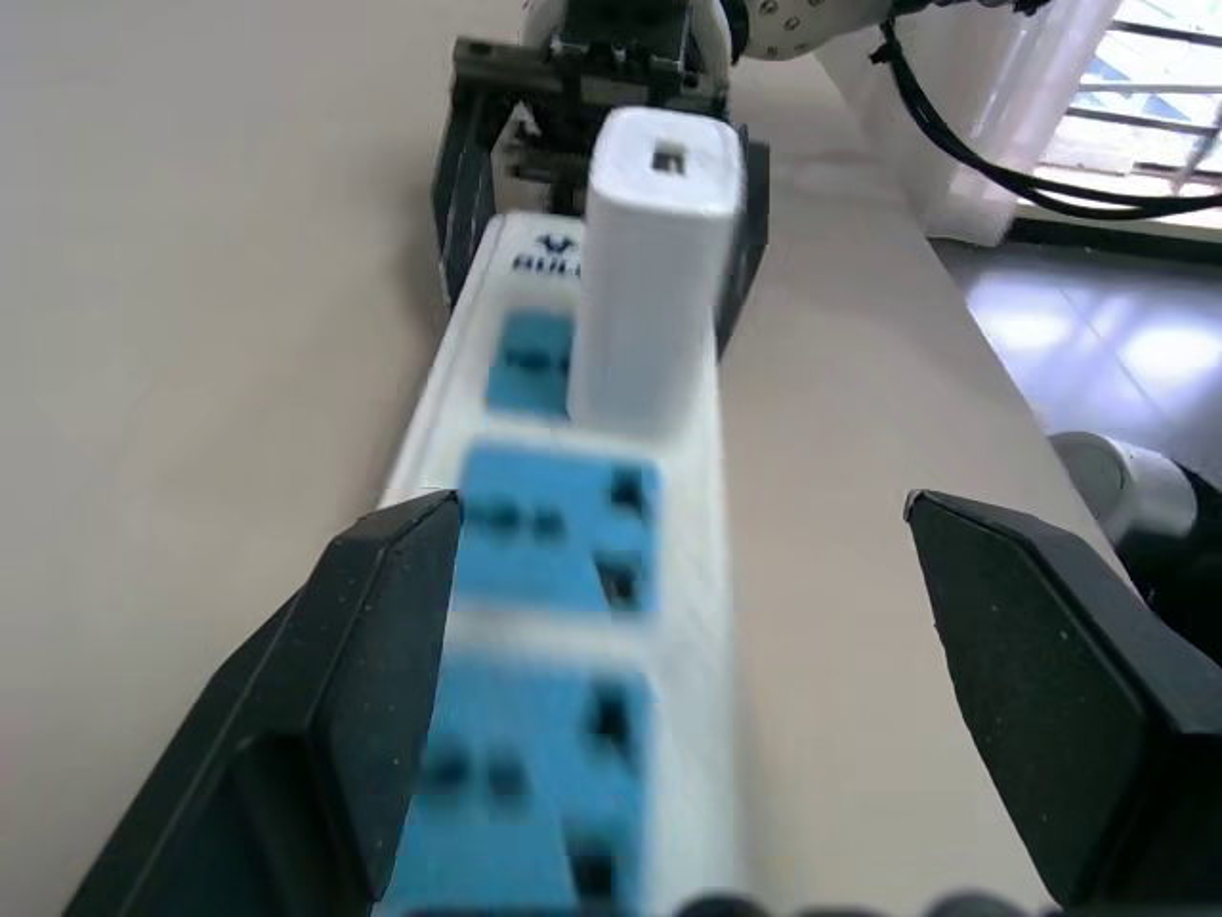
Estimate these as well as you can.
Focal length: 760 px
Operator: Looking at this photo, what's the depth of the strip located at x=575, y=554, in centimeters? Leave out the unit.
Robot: 12.0
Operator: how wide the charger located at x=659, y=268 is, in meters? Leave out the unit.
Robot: 0.022
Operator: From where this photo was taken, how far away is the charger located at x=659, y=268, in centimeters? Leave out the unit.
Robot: 11.2
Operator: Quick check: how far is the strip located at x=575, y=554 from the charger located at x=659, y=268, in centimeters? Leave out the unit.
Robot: 4.6
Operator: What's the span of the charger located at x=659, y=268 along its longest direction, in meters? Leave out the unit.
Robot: 0.053
